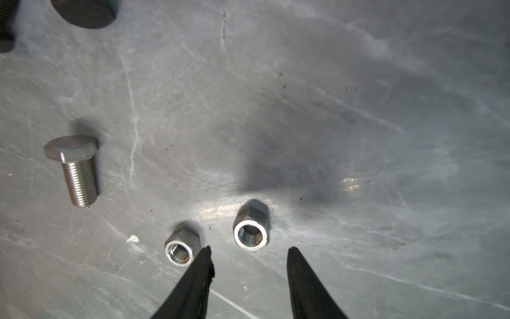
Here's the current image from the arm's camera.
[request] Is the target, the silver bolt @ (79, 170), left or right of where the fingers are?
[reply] left
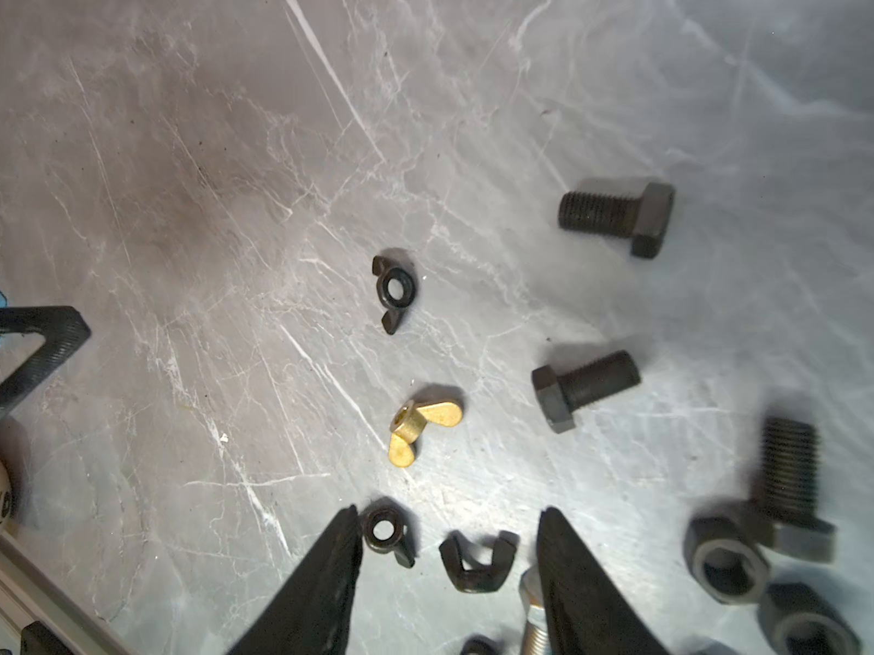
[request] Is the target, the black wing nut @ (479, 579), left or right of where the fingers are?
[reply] right
